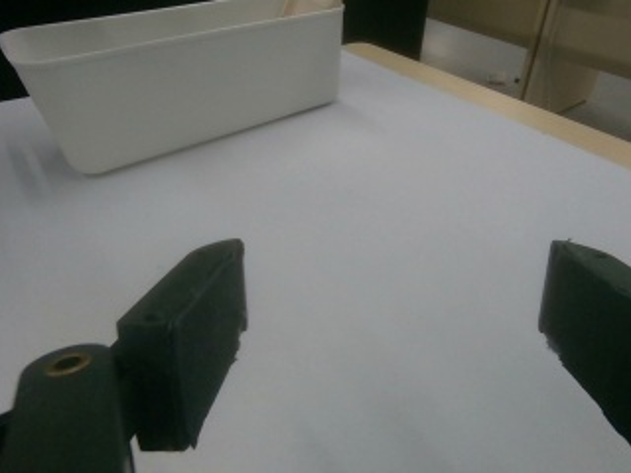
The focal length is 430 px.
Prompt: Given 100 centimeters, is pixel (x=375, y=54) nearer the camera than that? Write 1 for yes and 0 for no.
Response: 1

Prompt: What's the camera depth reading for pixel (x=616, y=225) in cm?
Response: ~28.7 centimeters

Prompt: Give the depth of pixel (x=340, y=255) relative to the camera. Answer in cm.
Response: ~28.1 centimeters

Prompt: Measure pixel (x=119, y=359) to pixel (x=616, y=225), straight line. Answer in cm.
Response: ~33.0 centimeters

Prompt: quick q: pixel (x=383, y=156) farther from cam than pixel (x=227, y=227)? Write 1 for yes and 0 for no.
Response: 1

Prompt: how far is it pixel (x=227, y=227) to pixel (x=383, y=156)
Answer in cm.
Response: ~15.1 centimeters

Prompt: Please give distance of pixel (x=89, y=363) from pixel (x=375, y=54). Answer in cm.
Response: ~66.9 centimeters

